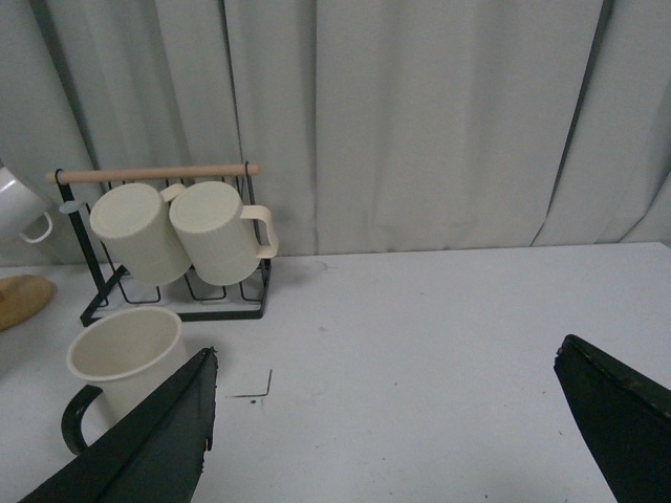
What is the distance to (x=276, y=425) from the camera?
1.271 feet

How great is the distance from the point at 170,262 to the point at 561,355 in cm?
43.5

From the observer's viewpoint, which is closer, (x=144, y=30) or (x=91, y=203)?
(x=144, y=30)

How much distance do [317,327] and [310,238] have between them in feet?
0.540

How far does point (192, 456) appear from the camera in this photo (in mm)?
85

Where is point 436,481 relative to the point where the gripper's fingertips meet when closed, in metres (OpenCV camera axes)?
(0.074, 0.161, 0.238)

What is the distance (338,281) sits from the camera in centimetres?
58.9

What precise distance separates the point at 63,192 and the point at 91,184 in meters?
0.031

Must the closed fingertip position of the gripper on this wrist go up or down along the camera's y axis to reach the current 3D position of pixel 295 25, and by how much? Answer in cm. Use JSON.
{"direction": "up", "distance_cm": 27.3}

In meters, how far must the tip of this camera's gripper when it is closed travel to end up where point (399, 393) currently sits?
0.340

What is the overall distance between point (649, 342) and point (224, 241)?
0.488 m

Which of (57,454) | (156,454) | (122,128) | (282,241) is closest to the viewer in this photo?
(156,454)

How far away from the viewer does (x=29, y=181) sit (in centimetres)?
53.2

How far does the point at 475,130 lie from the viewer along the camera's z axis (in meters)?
0.532

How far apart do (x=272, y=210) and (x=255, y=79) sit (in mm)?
179

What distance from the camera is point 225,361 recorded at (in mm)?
461

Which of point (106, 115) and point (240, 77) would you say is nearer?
point (240, 77)

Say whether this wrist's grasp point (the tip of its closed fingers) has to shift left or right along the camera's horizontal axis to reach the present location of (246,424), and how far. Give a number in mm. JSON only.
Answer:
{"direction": "left", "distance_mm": 91}

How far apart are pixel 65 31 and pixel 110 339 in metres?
0.342

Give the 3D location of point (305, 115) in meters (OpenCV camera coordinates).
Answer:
(-0.037, -0.173, 0.511)

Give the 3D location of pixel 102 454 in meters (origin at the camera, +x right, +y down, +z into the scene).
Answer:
(-0.037, 0.032, 0.066)

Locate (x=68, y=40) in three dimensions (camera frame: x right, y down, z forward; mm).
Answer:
(-297, -241, 460)

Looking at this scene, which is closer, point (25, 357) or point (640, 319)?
point (25, 357)

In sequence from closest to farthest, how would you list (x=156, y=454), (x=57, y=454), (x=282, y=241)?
(x=156, y=454)
(x=57, y=454)
(x=282, y=241)

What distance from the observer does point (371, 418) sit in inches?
15.40

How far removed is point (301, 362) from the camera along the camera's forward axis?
1.498ft

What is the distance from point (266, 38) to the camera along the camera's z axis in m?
0.453
